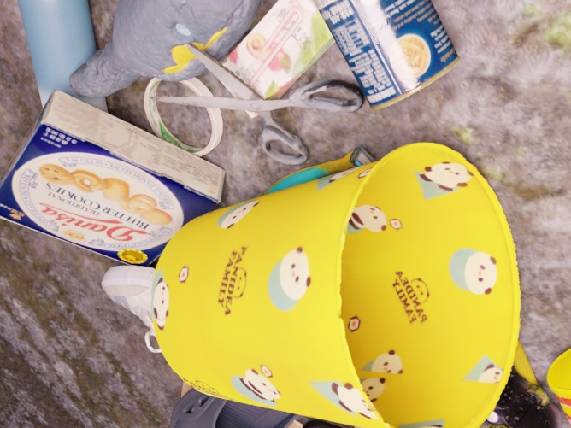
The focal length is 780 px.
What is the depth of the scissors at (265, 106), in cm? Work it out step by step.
Opposite edges: (144, 109), (363, 97)
True size parallel to the image plane ≈ 18.2 cm
Size in pixels = sqrt((363 - 144)^2 + (109 - 97)^2) = 219 px
Depth = focal length * true size / size in pixels = 780 * 18.2 / 219 = 64.8 cm
